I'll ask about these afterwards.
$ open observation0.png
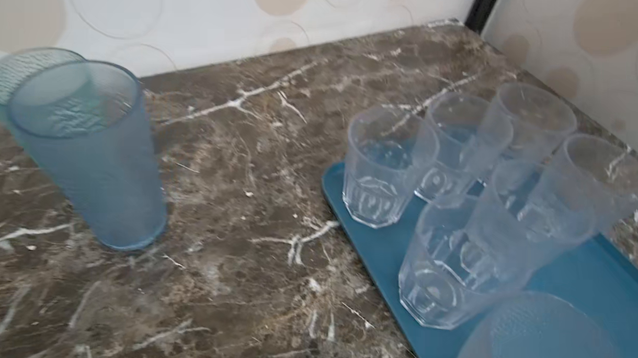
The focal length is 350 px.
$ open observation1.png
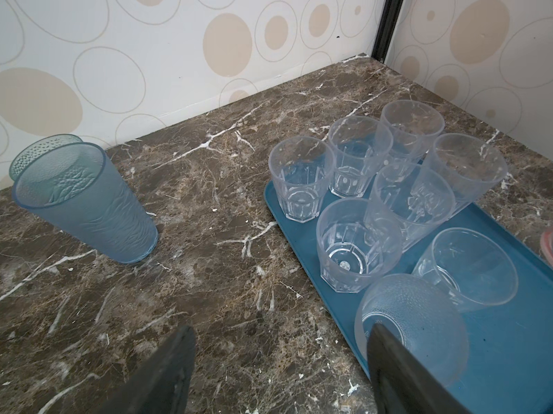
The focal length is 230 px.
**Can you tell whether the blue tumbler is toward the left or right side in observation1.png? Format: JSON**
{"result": "left"}

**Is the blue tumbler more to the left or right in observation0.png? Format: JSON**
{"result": "left"}

